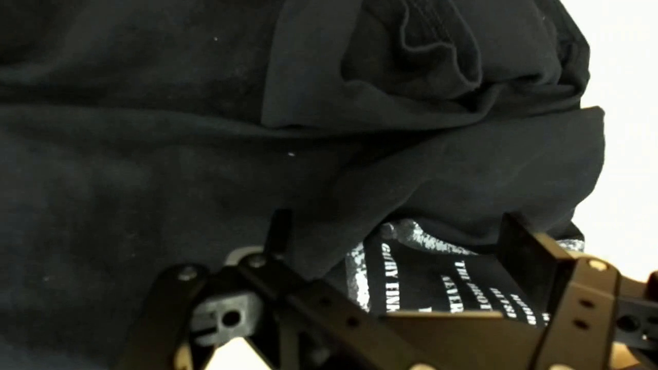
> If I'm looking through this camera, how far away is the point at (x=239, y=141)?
192 mm
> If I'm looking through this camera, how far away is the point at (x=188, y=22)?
178 mm
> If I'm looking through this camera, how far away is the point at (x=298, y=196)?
194 mm
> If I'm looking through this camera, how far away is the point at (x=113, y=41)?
172 mm
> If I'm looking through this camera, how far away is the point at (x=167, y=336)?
83 mm
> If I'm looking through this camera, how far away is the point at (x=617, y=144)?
308 mm
